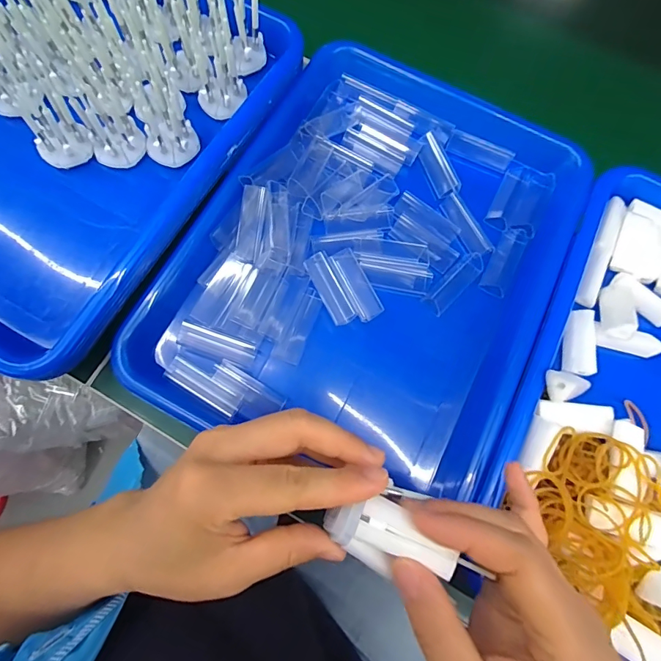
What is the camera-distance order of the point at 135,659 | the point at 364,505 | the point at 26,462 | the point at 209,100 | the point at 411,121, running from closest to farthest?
the point at 364,505
the point at 135,659
the point at 209,100
the point at 411,121
the point at 26,462

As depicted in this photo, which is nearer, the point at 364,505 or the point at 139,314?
the point at 364,505

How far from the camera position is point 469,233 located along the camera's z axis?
32.7 centimetres

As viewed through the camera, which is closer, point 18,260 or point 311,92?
point 18,260

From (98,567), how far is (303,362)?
0.528 feet

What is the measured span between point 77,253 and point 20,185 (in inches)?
3.01

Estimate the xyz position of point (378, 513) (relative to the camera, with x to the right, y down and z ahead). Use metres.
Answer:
(0.021, 0.083, 0.202)

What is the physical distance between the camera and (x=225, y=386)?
0.958ft

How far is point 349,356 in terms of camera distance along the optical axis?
307 mm

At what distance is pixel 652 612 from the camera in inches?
10.79

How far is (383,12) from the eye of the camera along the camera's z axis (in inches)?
59.55

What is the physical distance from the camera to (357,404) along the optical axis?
30.3cm

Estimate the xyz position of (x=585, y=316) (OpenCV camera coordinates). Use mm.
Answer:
(181, -13, 307)

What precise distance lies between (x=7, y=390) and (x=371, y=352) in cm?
65.5

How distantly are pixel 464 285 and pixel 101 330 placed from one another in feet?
0.854

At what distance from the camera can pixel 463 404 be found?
0.302 meters

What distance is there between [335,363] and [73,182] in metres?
0.244

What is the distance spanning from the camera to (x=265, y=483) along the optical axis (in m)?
0.184

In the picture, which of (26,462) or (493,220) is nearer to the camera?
(493,220)

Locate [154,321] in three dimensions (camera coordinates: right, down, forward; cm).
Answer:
(-12.4, -0.8, 28.0)

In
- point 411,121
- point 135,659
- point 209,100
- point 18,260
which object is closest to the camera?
point 135,659

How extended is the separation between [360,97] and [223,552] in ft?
1.109

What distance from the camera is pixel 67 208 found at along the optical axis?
289 mm
